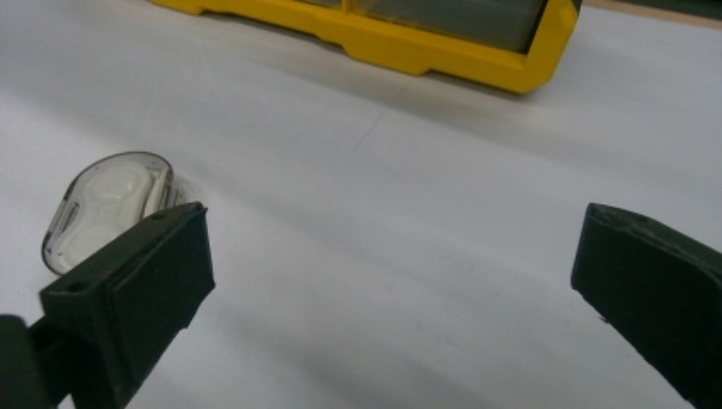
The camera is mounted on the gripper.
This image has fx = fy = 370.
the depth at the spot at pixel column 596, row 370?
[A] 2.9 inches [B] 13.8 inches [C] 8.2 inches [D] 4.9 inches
[D]
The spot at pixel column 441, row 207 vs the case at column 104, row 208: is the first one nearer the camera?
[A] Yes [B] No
[B]
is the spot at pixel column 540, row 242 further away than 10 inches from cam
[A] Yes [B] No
[B]
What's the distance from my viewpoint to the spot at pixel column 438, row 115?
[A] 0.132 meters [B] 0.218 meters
[B]
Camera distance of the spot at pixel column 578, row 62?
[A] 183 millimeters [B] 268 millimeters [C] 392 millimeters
[B]
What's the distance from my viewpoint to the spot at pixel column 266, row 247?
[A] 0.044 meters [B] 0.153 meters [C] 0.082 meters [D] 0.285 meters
[B]
